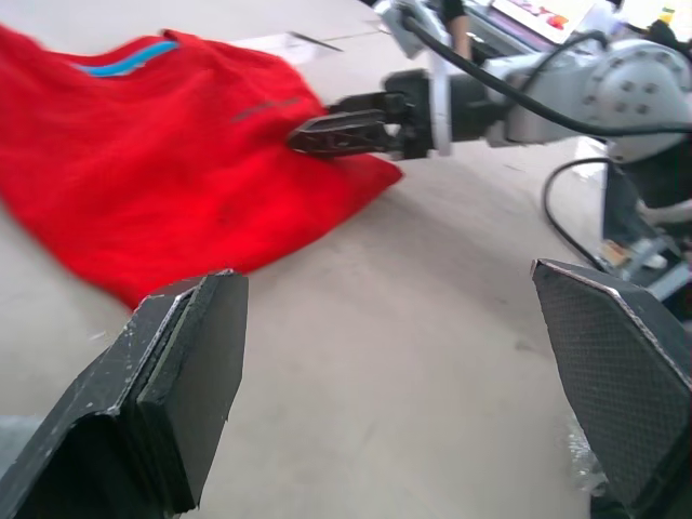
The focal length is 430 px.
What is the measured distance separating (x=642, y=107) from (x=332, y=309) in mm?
213

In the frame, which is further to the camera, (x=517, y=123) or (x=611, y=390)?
(x=517, y=123)

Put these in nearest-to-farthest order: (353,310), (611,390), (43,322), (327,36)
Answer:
(611,390), (43,322), (353,310), (327,36)

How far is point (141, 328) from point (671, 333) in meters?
0.080

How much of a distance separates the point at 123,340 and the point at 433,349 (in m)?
0.187

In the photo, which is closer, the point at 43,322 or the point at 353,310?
the point at 43,322

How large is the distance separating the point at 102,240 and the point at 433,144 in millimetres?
208

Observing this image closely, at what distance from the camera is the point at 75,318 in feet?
0.582

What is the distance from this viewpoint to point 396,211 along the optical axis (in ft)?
1.031

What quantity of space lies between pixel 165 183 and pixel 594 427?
9.03 inches

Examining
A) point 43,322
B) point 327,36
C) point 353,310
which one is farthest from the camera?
point 327,36

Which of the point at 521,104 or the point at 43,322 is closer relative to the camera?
the point at 43,322

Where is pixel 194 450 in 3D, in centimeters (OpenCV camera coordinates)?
(-2.3, 3.0, 6.5)

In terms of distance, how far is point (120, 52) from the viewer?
0.307 m

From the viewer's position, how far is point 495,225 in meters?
0.350

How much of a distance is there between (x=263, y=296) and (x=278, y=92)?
0.201m

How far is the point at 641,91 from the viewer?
0.240 meters

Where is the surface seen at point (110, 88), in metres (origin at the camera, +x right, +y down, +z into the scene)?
(-0.155, -0.112, 0.279)

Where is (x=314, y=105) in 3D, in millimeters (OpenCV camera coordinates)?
(-26, -124, 347)

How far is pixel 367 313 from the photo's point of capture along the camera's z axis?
0.234m

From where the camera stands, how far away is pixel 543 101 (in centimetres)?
25.8

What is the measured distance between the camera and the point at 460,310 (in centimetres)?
25.9

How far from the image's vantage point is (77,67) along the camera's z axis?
27.6 centimetres
